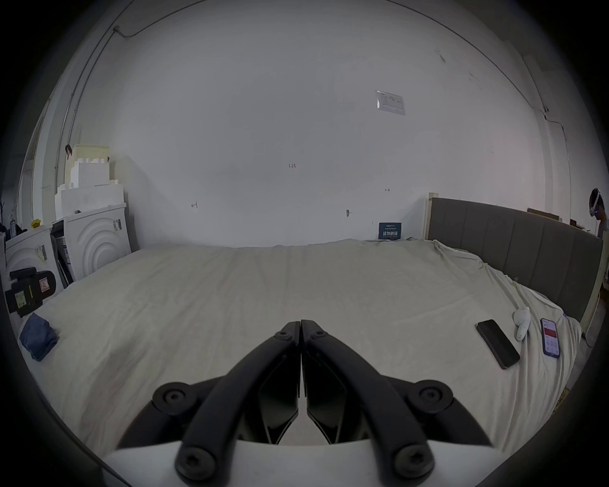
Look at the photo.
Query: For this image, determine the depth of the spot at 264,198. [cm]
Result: around 103.9cm
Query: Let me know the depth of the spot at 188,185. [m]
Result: around 0.978m
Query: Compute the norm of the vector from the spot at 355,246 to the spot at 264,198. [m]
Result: around 0.598m
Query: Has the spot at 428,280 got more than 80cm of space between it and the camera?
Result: no
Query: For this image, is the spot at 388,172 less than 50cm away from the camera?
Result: no
